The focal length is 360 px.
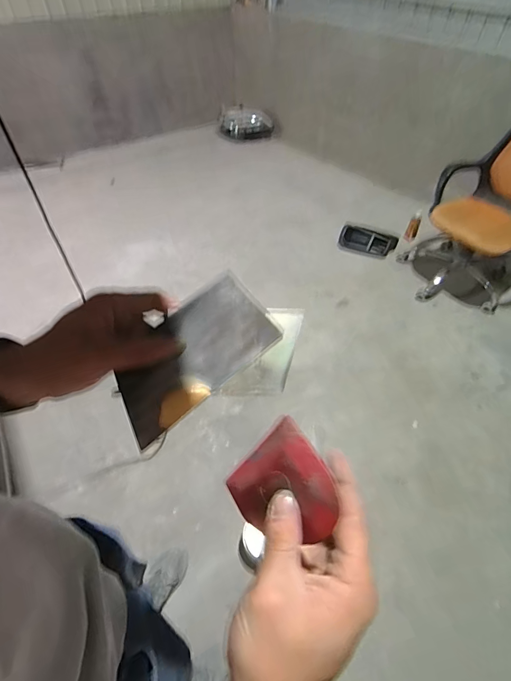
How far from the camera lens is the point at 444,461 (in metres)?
1.432

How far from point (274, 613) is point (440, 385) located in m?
1.644

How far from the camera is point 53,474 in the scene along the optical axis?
1.398 m

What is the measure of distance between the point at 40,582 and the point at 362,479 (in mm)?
1323

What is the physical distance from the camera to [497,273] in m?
2.056

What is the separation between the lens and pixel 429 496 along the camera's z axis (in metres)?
1.385

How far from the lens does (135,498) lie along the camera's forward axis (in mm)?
1309

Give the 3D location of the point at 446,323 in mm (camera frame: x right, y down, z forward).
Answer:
(1013, -91, 1904)

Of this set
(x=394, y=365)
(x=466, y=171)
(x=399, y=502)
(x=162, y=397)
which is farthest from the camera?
(x=466, y=171)

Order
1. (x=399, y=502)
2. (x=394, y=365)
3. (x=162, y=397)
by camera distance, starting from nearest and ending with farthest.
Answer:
(x=162, y=397)
(x=399, y=502)
(x=394, y=365)

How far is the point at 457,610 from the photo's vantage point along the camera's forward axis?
115.9 cm

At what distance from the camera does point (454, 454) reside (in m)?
1.438

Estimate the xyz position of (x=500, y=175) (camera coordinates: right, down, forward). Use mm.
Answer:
(1320, -887, 1937)

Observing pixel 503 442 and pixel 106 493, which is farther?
pixel 503 442

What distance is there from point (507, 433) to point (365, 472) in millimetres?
615

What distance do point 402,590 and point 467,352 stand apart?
1.116m

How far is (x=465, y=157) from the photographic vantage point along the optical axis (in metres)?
2.283

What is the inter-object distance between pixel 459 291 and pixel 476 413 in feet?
2.545

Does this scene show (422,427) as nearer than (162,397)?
No

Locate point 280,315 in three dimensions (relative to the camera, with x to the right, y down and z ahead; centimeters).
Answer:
(2.2, -2.2, 31.9)

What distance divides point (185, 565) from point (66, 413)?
2.463ft

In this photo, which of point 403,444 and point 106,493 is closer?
point 106,493

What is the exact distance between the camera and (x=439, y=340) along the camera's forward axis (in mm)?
1813
